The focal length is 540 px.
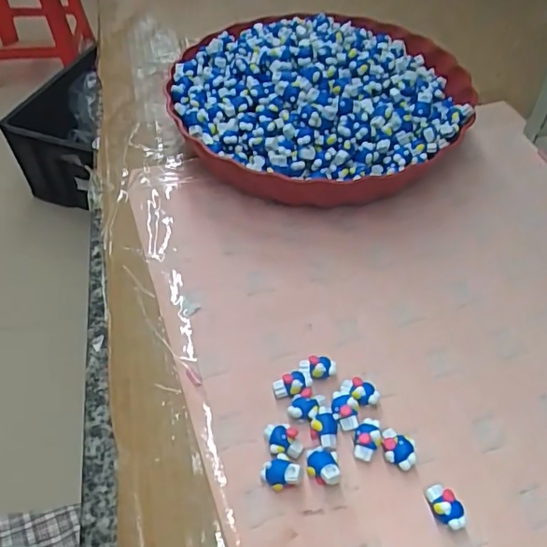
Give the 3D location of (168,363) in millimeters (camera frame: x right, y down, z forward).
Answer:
(-63, 54, 325)

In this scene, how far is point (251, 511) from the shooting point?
269mm

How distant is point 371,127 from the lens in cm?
40.5

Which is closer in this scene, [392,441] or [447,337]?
[392,441]

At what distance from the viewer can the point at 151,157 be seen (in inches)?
18.24

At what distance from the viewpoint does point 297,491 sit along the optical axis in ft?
0.902

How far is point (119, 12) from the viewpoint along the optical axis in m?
0.669

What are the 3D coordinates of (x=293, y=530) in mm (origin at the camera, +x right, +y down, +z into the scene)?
(10, 126, 263)

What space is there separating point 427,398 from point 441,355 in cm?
3.2

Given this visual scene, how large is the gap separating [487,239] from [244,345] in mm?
207

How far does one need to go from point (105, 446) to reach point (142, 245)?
147 mm

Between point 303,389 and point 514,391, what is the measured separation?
0.126 meters

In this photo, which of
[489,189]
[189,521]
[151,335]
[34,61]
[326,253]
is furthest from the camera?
[34,61]

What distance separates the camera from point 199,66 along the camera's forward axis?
46.4 centimetres

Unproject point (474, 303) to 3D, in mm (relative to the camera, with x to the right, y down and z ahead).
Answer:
(135, 20, 364)

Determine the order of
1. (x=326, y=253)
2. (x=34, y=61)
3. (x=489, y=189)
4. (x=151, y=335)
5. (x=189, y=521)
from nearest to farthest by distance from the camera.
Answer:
1. (x=189, y=521)
2. (x=151, y=335)
3. (x=326, y=253)
4. (x=489, y=189)
5. (x=34, y=61)

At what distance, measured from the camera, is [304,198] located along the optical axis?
39.7 centimetres

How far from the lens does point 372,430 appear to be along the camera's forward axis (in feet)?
0.937

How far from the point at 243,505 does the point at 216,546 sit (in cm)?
2.3

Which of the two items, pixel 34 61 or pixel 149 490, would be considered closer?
pixel 149 490

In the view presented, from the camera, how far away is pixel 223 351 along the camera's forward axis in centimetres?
33.2

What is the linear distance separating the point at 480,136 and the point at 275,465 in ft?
1.182

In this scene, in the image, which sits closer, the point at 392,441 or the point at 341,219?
the point at 392,441
